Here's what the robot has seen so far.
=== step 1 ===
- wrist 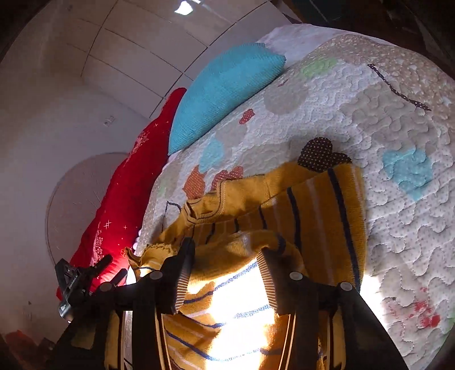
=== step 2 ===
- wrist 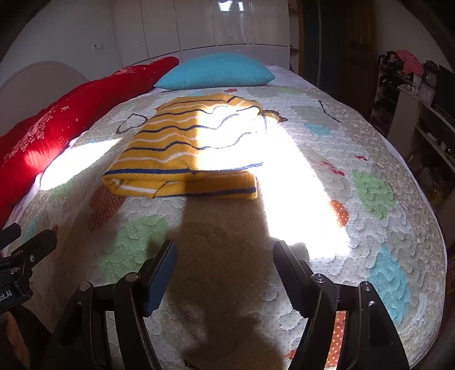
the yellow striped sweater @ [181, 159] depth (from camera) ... 186 millimeters
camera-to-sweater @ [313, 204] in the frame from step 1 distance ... 129 millimeters
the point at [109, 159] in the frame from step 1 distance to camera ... 1496 millimeters
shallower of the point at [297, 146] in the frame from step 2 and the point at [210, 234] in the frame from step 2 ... the point at [210, 234] in the frame from step 2
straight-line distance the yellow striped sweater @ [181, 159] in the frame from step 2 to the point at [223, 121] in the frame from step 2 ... 76 millimeters
